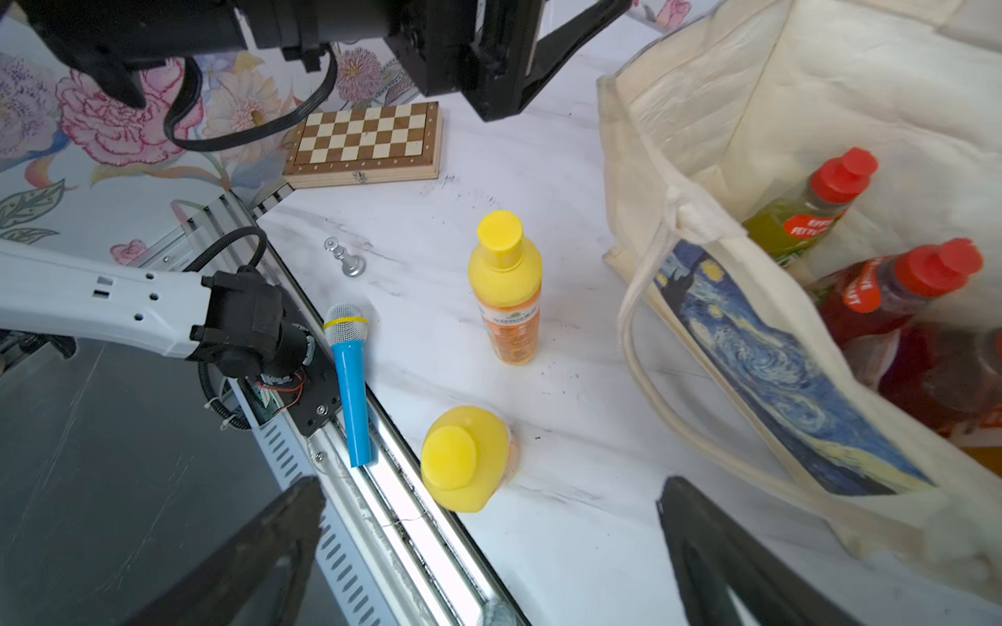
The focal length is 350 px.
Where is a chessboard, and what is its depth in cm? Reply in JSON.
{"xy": [381, 144], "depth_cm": 54.1}
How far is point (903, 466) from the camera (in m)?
0.209
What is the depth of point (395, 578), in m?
0.357
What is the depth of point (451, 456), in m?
0.170
